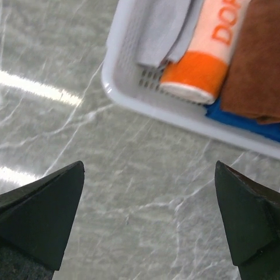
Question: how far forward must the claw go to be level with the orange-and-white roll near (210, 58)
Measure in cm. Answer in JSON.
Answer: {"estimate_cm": 19.5}

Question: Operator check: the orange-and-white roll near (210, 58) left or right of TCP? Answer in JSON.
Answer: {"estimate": "right"}

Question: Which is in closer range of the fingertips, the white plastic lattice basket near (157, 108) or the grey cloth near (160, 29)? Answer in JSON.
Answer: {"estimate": "white plastic lattice basket"}

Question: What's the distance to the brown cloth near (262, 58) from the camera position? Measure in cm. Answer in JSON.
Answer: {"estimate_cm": 27.8}

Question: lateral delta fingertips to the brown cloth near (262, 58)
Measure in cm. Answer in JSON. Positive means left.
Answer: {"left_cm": -13.4}

